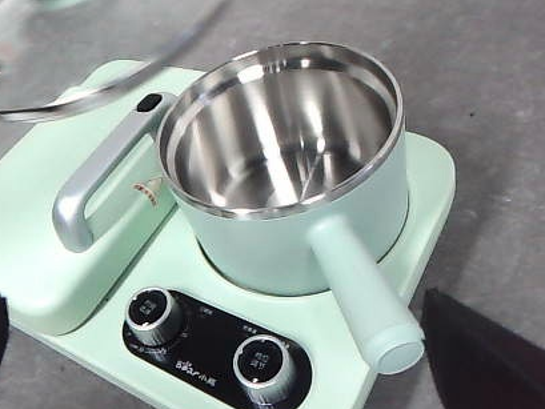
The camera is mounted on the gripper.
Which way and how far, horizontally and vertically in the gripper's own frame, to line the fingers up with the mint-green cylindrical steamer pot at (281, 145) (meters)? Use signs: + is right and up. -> 0.049, -0.073
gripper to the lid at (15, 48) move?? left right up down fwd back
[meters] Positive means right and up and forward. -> -0.107, 0.015, 0.220
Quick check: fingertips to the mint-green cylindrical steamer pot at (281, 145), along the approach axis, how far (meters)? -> 0.313
